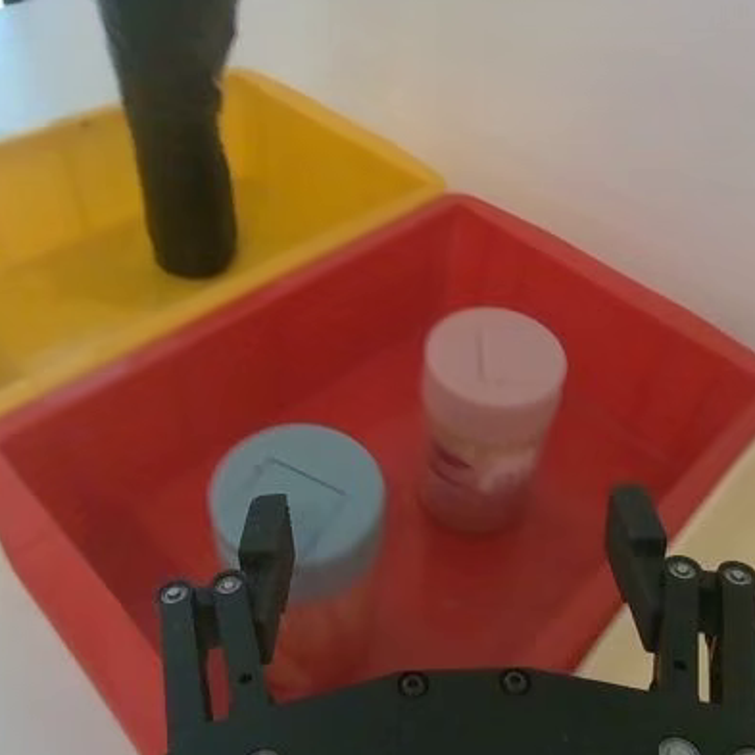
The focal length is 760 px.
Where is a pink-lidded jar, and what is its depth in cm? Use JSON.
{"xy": [496, 365], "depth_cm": 26.6}
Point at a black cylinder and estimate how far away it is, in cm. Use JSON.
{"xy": [168, 0], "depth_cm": 31.3}
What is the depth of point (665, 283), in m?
0.409
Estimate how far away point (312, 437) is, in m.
0.234
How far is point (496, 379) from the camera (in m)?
0.261
